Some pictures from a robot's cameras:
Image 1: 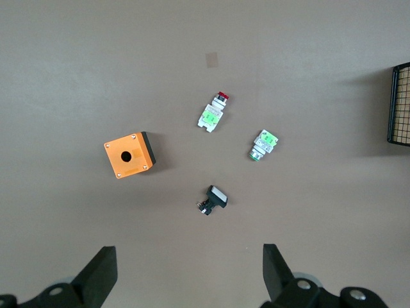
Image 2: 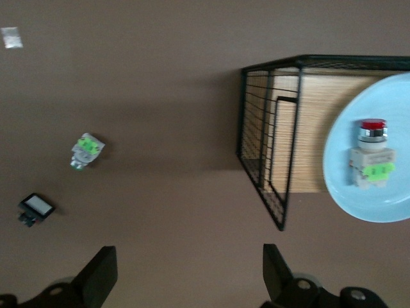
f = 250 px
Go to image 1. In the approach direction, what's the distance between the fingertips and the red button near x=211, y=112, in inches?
14.1 in
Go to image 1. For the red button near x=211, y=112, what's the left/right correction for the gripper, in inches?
0.8 in right
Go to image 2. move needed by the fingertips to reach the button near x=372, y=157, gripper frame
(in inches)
8.2 in right; 1.9 in up; 5.4 in forward
